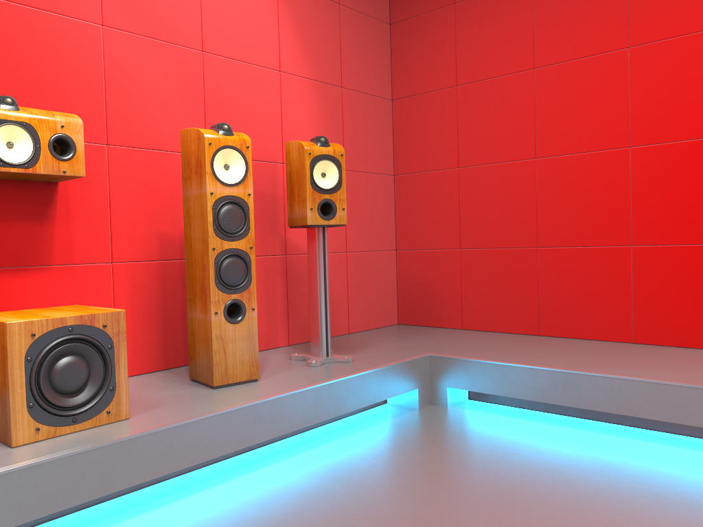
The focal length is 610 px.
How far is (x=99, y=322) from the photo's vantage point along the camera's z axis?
192cm

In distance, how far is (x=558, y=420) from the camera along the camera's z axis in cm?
267

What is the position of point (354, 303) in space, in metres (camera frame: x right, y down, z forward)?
(0.02, 0.25, 3.77)

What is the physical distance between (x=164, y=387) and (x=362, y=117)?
7.04 feet

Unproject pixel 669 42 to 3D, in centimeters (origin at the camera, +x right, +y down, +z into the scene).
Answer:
(154, -107, 294)

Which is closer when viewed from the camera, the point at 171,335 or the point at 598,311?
the point at 171,335

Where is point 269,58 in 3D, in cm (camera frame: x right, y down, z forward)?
(-44, -109, 325)

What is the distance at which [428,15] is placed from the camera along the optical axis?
384 cm

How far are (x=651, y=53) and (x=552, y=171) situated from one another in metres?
0.74

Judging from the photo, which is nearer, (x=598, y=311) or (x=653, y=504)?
(x=653, y=504)

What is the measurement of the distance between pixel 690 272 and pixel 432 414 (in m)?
1.42

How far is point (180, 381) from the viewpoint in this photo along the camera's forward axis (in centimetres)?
254

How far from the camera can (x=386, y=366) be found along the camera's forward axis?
2.73 meters

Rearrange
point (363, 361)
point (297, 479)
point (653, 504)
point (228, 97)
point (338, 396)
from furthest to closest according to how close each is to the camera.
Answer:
point (228, 97)
point (363, 361)
point (338, 396)
point (297, 479)
point (653, 504)

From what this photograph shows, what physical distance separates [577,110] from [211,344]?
2.26 m

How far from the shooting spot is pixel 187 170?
2.48 m

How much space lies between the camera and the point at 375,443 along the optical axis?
2439mm

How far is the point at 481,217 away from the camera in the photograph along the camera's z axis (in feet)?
12.0

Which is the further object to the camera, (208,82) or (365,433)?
(208,82)

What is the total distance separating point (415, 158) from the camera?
13.0ft

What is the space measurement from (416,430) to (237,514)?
982 millimetres

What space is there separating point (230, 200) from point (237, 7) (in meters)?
1.27

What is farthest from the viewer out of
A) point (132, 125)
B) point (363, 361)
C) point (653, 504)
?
point (363, 361)
